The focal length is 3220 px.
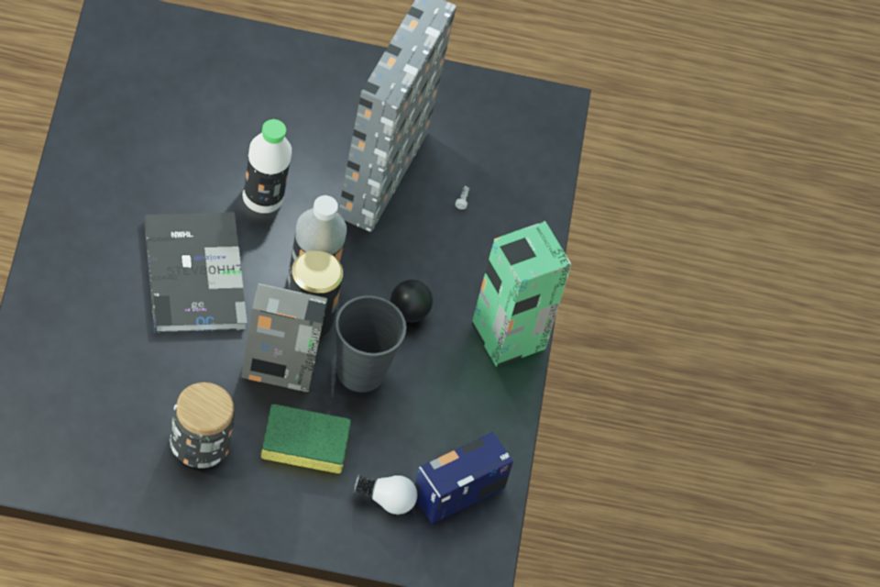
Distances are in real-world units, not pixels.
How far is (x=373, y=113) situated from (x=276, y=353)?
33.4 centimetres

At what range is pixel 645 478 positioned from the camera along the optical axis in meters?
5.111

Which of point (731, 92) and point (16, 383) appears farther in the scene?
point (731, 92)

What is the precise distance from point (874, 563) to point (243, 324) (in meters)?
1.326

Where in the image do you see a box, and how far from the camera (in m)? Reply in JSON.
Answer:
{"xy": [283, 337], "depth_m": 4.110}

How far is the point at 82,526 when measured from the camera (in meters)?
4.073

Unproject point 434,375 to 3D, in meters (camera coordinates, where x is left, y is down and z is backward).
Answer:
(0.007, 0.108, -4.249)

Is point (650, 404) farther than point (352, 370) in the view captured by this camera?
Yes

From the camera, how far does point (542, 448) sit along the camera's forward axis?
16.782 feet

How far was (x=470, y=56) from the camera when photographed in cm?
552.3

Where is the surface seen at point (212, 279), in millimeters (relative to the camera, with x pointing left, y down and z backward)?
(302, -19, -4263)

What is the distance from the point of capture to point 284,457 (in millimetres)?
4131

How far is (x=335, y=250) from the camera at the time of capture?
4.203 metres

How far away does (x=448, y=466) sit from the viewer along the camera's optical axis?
4093 millimetres

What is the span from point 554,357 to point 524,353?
939mm

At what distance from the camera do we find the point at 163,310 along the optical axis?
4226 mm

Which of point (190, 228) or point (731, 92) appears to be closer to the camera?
point (190, 228)

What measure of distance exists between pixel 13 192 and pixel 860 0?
5.105 ft
